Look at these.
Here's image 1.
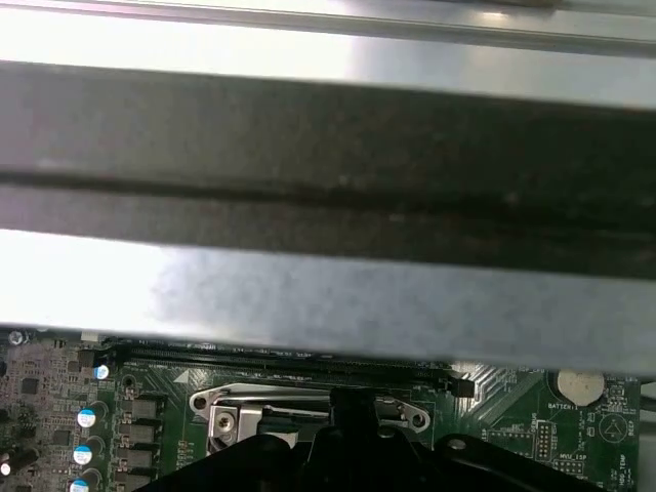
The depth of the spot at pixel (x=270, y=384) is 17.4 cm.
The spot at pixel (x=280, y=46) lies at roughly 20.7 cm from the camera.
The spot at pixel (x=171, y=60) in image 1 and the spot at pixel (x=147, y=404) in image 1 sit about 16.6 cm from each other.
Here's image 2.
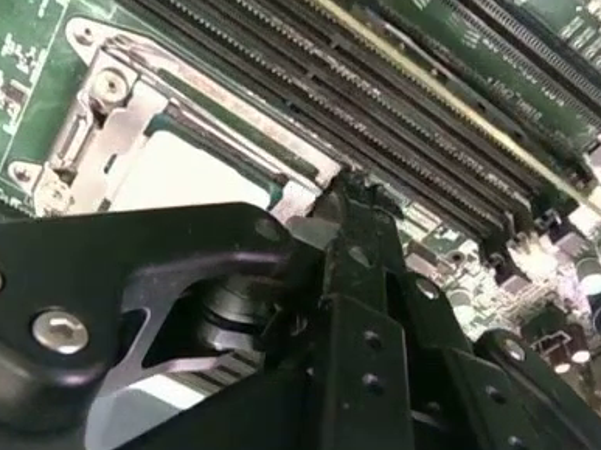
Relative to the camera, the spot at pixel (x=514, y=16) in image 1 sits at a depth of 20.6 cm.
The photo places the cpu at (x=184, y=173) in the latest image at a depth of 17.8 cm.
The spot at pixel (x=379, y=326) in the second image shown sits 9.4 cm from the camera.
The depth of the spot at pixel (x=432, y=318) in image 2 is 11.5 cm.
